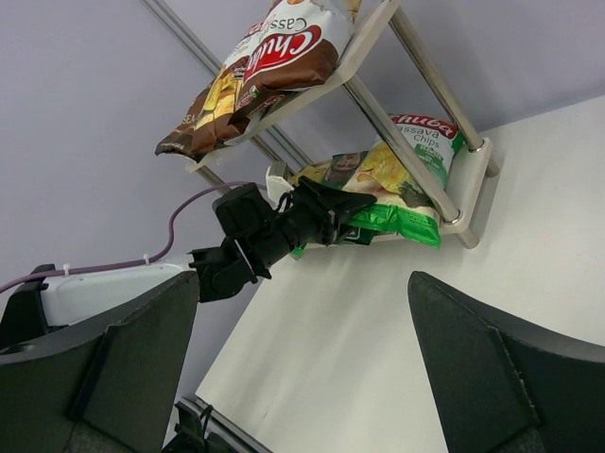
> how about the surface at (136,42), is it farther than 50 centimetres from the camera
Yes
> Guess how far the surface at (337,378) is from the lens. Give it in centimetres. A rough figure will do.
The surface at (337,378) sits about 60 centimetres away.
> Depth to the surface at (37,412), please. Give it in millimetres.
Roughly 61 millimetres.
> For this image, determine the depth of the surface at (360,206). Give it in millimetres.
Depth: 574 millimetres.
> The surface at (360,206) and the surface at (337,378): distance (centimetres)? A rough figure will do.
28 centimetres or so.
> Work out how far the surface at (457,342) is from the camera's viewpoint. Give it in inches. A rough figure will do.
4 inches from the camera.
